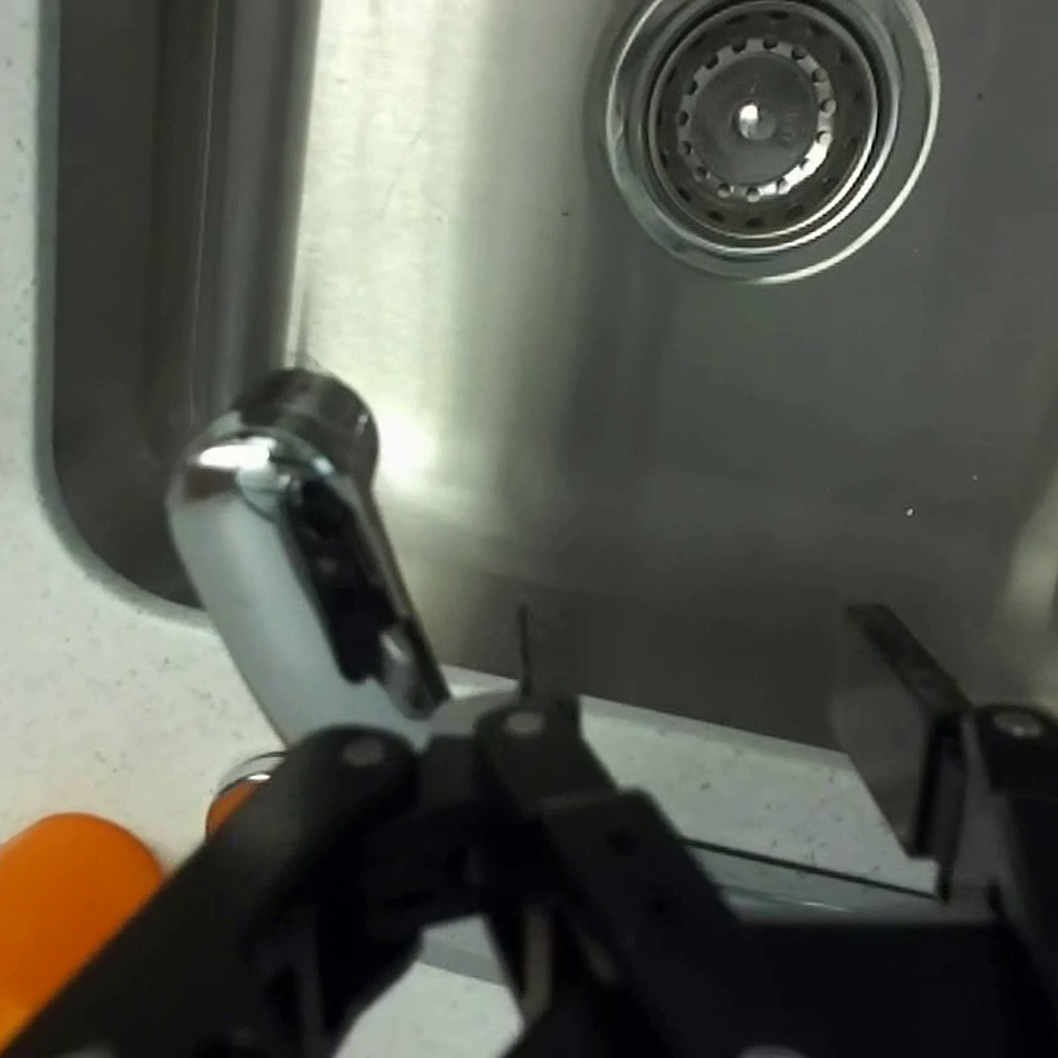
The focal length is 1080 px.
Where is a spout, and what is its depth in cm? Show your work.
Pixel: (246, 579)
Endpoints: (201, 600), (389, 542)
Apparent size = √((389 - 201)² + (600 - 542)²) = 197 px
Real size ≈ 2.6 cm
Distance = focal length · real size / apparent size = 1080 · 2.6 / 197 = 14.3 cm
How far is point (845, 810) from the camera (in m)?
0.31
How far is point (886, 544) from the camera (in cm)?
43.0
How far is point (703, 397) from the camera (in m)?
0.42
